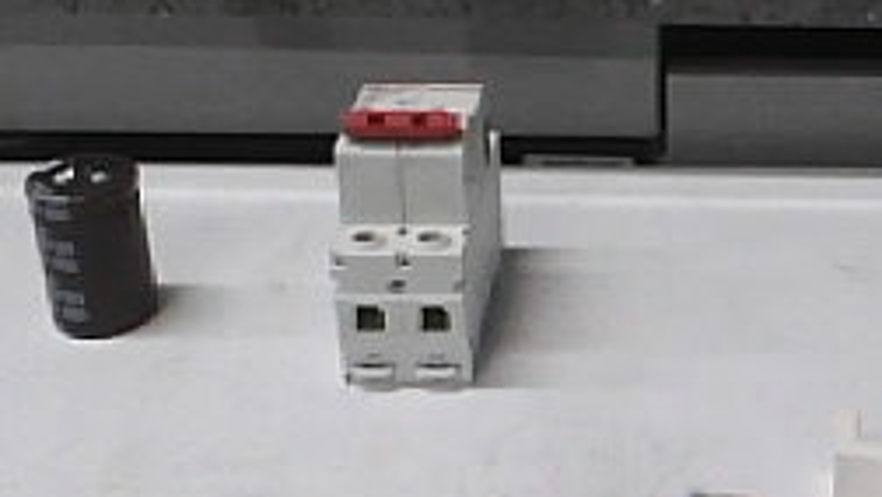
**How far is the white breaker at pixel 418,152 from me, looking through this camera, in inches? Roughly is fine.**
18

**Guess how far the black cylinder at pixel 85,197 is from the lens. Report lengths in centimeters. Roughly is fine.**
48

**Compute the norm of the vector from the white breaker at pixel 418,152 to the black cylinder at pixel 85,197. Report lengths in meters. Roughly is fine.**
0.10

